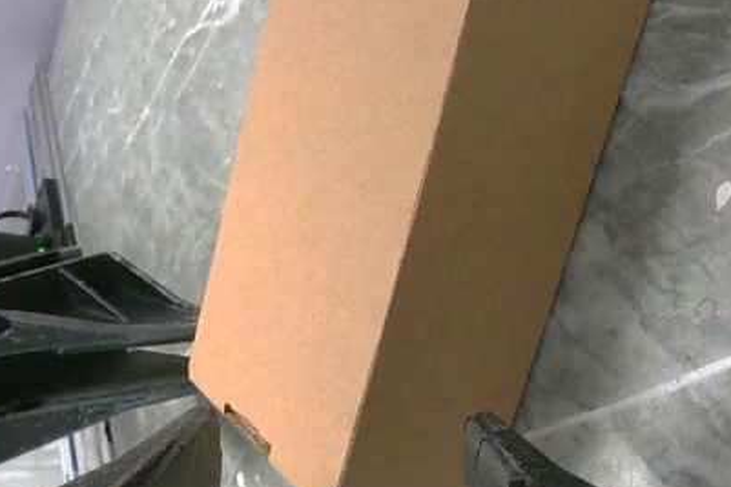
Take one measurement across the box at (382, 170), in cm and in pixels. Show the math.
Actual size ~ 9.6 cm
Opposite edges: (244, 126), (574, 233)
Size in the image = sqrt((574 - 244)**2 + (233 - 126)**2) = 347 px
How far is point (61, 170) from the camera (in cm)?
63.5
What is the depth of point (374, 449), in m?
0.163
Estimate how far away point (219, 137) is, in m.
0.359
